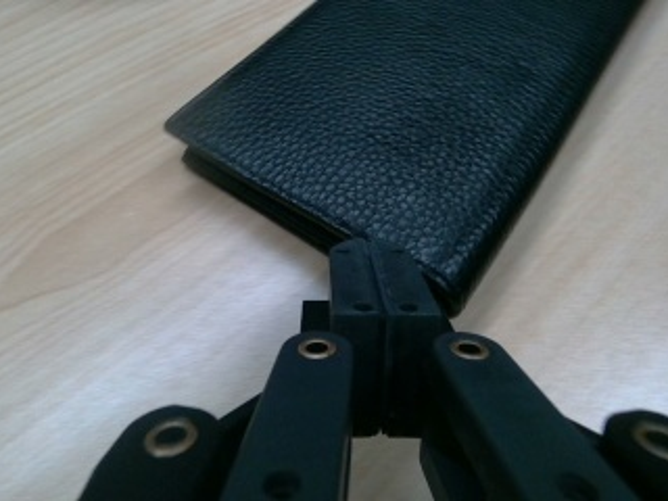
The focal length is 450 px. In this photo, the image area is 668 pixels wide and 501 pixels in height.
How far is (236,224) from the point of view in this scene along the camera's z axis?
0.428ft

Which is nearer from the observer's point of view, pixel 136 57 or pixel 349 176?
pixel 349 176

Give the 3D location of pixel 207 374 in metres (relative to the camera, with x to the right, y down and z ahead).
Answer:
(-0.030, 0.030, 0.108)

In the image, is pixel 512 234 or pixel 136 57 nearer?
pixel 512 234

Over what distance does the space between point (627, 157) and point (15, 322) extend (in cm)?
18.3

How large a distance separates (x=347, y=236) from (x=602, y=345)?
0.070 m

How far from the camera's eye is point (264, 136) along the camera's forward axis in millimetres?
131

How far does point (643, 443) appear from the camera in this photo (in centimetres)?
5.4

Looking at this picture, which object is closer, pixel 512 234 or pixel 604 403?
pixel 604 403

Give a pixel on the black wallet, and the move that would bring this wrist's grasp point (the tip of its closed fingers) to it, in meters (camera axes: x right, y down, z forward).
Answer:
(420,115), offset (0.019, -0.047, 0.021)

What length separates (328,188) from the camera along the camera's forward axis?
0.396 feet

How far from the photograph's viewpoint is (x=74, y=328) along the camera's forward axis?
11.4cm

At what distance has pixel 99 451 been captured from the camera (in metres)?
0.099

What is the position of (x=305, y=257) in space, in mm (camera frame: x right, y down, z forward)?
(-8, 2, 125)

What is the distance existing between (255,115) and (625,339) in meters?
0.116

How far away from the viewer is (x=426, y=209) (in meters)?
0.101

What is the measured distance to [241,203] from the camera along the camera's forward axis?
0.134 metres

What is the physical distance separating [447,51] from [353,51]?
0.031 m
